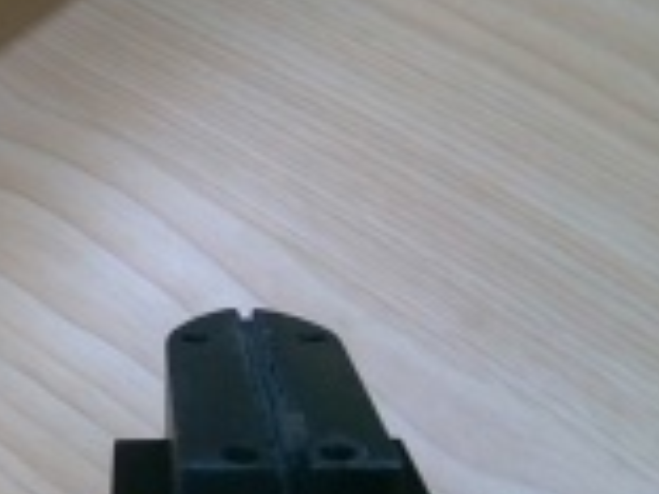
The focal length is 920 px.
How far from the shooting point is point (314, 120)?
0.729ft

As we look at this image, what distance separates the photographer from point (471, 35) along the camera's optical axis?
242 mm

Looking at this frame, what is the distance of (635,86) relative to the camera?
9.21 inches

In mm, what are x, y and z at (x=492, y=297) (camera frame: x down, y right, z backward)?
(11, 32, -194)

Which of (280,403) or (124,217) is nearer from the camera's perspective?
(280,403)

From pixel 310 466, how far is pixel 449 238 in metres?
0.132

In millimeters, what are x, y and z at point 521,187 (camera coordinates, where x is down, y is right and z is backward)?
(-12, 41, -213)

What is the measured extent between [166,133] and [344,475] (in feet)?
0.506

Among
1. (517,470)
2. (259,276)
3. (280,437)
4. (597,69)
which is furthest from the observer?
(597,69)

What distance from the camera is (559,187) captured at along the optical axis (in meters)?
0.213

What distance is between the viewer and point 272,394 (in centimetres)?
8.8

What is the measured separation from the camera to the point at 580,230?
20.6cm

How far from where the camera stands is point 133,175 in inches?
8.22

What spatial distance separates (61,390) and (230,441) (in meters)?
0.105

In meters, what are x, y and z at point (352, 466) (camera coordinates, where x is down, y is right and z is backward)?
(0.018, 0.002, -0.076)

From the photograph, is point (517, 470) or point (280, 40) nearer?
point (517, 470)

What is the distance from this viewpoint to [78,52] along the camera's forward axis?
0.233 meters

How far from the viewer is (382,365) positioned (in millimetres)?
182

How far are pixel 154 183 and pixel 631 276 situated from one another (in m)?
0.102

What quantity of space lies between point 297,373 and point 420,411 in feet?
0.293

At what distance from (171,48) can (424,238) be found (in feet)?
0.276

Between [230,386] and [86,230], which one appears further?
[86,230]

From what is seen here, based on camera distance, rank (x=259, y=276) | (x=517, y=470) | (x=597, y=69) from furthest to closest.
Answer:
(x=597, y=69), (x=259, y=276), (x=517, y=470)
